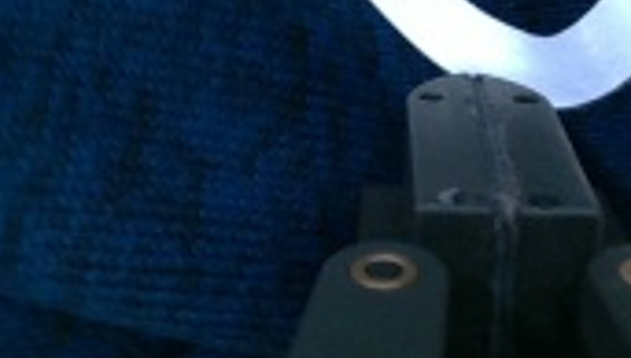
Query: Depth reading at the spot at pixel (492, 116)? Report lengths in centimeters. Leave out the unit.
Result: 9.3
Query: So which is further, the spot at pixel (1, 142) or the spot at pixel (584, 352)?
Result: spot at pixel (1, 142)
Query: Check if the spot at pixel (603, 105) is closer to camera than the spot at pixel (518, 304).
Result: No.
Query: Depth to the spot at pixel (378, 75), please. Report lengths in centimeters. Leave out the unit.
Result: 12.2
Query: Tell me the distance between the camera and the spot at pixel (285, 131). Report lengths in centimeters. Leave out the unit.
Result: 11.5
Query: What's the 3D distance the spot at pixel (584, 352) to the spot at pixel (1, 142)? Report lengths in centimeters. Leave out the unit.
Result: 8.6
